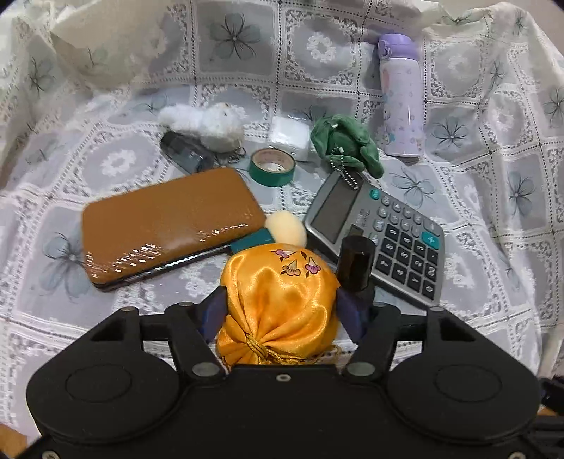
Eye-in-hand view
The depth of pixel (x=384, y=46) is 0.28 m.
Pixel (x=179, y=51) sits 0.28 m from the camera.
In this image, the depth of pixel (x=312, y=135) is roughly 0.26 m.
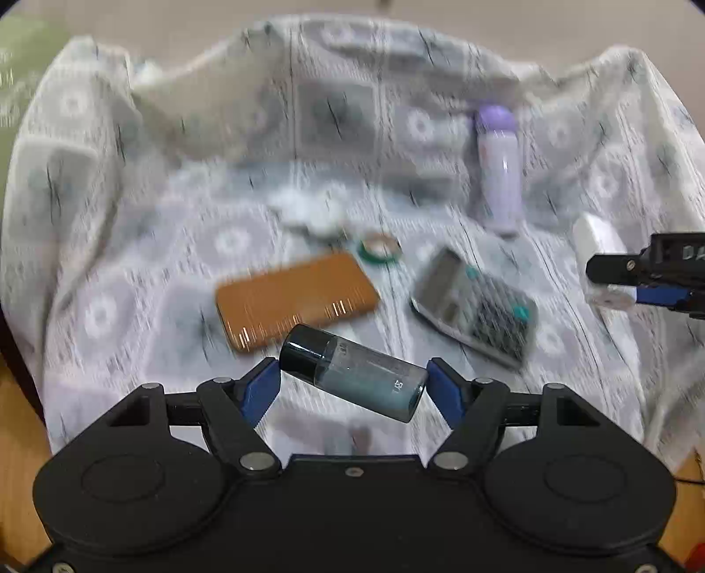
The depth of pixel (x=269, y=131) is 0.42 m.
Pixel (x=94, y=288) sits 0.26 m from the camera.
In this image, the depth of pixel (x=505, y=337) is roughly 0.30 m.
